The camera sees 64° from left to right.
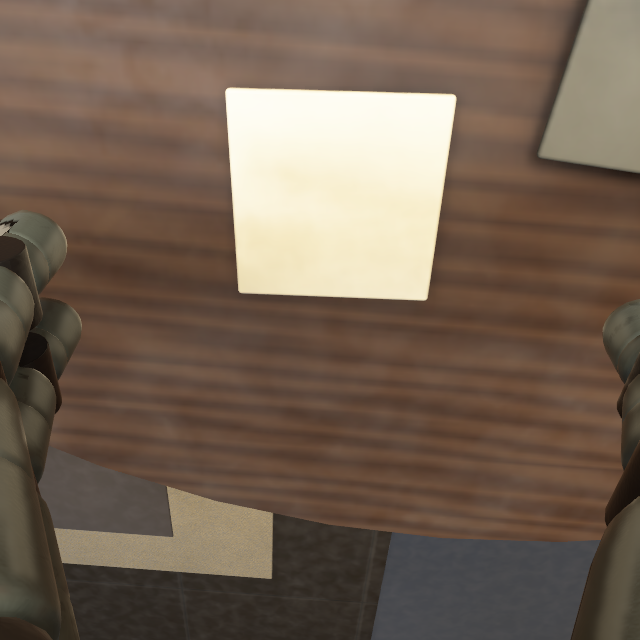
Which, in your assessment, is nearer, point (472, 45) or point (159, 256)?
point (472, 45)

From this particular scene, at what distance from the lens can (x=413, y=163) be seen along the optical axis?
22.0 centimetres

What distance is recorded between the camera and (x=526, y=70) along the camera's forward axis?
0.205 metres

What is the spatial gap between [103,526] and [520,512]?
1.513m

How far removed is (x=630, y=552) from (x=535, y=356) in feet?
0.736

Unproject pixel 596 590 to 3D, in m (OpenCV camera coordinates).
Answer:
(0.034, 0.033, 0.062)

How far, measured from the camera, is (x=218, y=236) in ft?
0.810

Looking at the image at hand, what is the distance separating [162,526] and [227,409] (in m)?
1.406

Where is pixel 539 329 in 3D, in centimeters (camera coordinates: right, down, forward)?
(11.4, 0.5, 26.5)

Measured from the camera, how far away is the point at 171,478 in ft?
1.095

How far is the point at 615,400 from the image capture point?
286 millimetres

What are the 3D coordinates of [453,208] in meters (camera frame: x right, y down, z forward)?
(0.061, -0.051, 0.235)

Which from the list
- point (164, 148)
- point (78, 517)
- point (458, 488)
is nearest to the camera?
point (164, 148)

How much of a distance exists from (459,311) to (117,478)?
139.9cm

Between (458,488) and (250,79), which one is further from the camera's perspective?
(458,488)

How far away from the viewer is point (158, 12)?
0.200 meters

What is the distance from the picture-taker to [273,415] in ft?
0.993

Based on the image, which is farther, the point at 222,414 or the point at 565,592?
the point at 565,592

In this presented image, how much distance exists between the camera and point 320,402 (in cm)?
29.6

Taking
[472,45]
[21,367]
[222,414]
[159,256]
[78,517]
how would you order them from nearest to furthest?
[21,367], [472,45], [159,256], [222,414], [78,517]

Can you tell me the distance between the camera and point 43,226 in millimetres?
116

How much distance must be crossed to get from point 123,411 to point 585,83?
11.24 inches

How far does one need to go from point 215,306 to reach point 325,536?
1.424 metres
